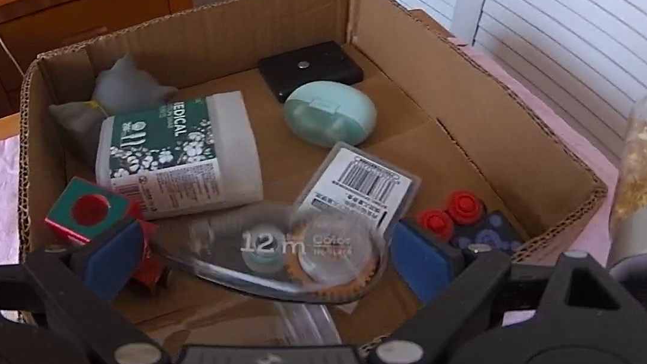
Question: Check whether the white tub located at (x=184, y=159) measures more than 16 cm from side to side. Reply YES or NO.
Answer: NO

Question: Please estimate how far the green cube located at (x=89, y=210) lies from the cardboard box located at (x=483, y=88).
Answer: 21.7 cm

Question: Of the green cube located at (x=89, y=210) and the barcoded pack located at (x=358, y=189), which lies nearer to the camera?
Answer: The green cube

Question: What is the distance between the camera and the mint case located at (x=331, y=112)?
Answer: 27.2 cm

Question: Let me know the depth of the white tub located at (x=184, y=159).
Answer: 21.3 cm

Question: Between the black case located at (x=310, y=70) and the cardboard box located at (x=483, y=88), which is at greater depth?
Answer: The black case

